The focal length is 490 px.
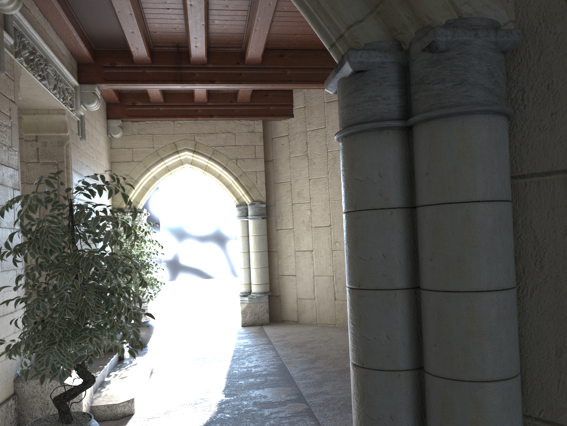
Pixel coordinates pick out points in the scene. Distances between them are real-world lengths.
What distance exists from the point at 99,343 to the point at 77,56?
367 centimetres

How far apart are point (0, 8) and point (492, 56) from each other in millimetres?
2997

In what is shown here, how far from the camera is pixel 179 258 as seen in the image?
8.69 metres

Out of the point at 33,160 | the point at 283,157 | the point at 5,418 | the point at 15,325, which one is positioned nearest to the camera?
the point at 15,325

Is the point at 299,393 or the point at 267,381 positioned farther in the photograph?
the point at 267,381

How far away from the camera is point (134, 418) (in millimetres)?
3463

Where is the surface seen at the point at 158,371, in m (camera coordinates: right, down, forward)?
(-1.20, 1.30, 4.73)

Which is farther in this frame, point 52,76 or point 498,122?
point 52,76

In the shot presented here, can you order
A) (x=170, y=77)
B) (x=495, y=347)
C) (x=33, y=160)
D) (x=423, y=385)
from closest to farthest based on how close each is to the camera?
(x=495, y=347) < (x=423, y=385) < (x=33, y=160) < (x=170, y=77)

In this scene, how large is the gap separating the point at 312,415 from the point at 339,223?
358cm

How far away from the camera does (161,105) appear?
673 centimetres

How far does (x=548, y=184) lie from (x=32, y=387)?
10.4 feet

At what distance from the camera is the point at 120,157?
676 cm

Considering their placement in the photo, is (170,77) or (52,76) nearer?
(52,76)

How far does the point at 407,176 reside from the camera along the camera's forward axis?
1413mm

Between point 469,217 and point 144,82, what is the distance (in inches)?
186

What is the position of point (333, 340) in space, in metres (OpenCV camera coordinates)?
(0.59, 1.23, 5.77)

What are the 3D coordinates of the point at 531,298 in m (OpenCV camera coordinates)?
(0.70, 0.18, 1.38)

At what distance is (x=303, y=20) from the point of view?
479 centimetres

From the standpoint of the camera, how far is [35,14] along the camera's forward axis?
390cm

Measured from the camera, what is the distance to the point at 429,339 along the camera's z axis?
53.0 inches

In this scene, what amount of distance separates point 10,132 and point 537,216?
10.7 feet

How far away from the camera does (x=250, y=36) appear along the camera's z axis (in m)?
4.71
